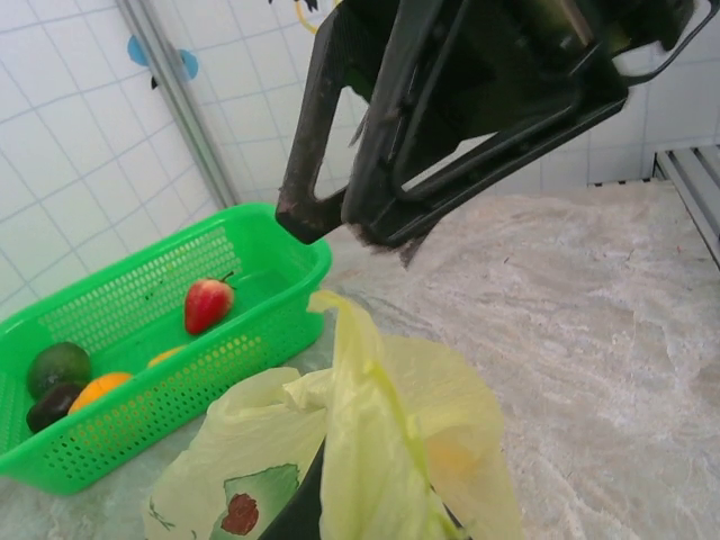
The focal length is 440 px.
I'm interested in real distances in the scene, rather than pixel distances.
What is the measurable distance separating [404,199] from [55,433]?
1.206ft

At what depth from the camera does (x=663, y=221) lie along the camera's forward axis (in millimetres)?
501

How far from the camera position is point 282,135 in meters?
0.775

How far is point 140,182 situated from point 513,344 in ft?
2.015

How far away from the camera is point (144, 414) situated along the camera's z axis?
39.4cm

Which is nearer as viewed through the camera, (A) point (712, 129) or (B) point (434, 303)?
(B) point (434, 303)

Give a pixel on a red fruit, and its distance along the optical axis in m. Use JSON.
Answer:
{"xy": [208, 304], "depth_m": 0.532}

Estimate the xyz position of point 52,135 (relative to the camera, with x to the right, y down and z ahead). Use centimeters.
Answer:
(-40.6, -18.1, 57.8)

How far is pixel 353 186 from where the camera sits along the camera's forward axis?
0.099 metres

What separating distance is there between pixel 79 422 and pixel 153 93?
0.585m

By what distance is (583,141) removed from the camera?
2.105ft

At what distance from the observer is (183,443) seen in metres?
0.419

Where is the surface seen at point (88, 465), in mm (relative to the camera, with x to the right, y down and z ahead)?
(-240, 171, 387)

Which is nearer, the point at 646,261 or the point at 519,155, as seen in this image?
the point at 519,155

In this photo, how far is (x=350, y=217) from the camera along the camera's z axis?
0.099 metres

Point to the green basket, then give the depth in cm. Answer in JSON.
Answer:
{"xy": [191, 394], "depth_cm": 41.6}

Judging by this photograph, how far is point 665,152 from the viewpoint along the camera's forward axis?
2.022 feet

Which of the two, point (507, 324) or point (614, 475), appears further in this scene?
point (507, 324)

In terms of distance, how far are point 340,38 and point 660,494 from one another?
0.329 m
